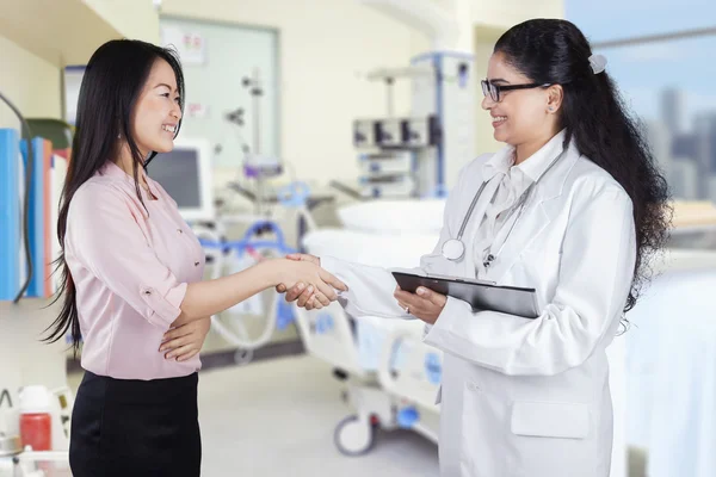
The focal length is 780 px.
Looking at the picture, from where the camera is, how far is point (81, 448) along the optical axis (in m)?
1.29

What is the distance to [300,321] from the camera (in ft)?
12.0

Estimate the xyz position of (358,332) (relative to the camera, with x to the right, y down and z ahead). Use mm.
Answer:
(3, 404, 3350)

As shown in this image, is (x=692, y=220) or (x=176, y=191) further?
(x=176, y=191)

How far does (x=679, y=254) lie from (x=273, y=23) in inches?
139

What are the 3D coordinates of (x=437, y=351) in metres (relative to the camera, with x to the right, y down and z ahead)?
(0.28, 0.40, 2.76)

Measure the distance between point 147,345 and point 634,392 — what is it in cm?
161

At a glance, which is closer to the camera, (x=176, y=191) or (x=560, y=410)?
(x=560, y=410)

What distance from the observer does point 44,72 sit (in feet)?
6.42

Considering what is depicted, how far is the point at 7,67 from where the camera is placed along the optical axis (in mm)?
1702

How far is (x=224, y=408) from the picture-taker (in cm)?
409

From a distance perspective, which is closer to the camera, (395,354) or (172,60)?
(172,60)

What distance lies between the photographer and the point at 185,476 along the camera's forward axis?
4.45ft

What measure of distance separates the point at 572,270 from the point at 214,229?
367 centimetres

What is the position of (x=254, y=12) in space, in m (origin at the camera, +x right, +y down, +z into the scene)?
(-0.71, -1.56, 5.36)

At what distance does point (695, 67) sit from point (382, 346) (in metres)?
3.58

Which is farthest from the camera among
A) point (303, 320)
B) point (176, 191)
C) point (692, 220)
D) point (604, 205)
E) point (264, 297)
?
point (264, 297)

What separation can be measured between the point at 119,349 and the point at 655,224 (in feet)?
3.15

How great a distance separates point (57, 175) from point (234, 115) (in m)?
3.35

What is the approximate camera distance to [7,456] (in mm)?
1548

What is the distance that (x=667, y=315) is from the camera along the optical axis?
2266mm

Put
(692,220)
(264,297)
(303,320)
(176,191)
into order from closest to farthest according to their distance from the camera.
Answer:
1. (692,220)
2. (303,320)
3. (176,191)
4. (264,297)

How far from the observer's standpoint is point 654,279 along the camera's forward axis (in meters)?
2.25
